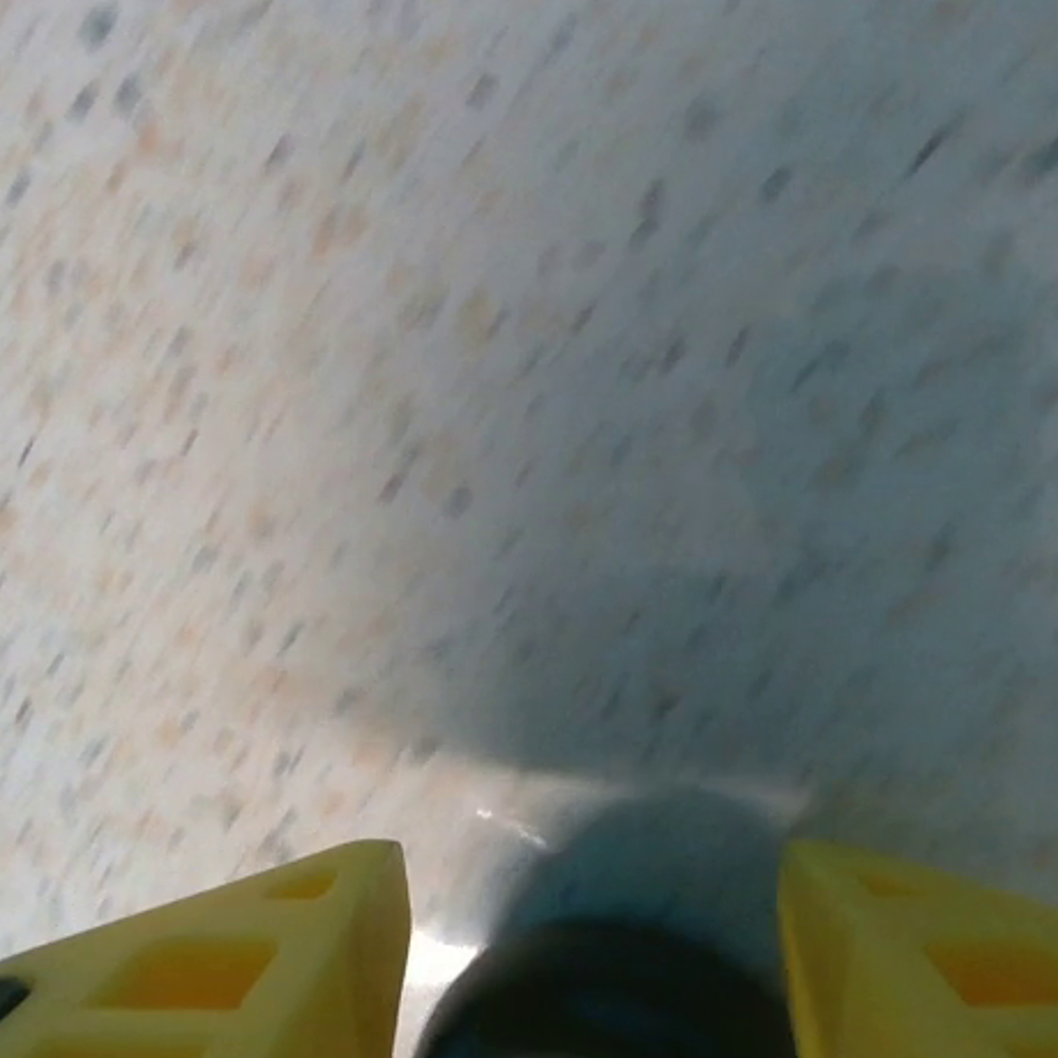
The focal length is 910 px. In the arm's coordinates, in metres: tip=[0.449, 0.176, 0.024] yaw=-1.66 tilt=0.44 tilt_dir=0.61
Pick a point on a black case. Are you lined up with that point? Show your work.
Black case: at (609, 1001)
Going straight down, the gripper lands at: (619, 836)
Error right in the image ≈ 0.002 m
Error up in the image ≈ -0.013 m
Image right, in the arm's axes = (cos(yaw), sin(yaw)) = (cos(-1.66), sin(-1.66)) = (-0.089, -0.996)
Image up, in the arm's axes = (-sin(yaw), cos(yaw)) = (0.996, -0.089)
Move = error right · image right + error up · image up = 0.002 · (-0.089, -0.996) + (-0.013) · (0.996, -0.089) = (-0.013, -0.001) m
New position = tip + move = (0.449, 0.176) + (-0.013, -0.001) = (0.436, 0.175) m
Length of the move = √((-0.013)² + (-0.001)²) = 0.013 m
Lined up (within 0.02 m)? 0.013 < 0.02, so yes
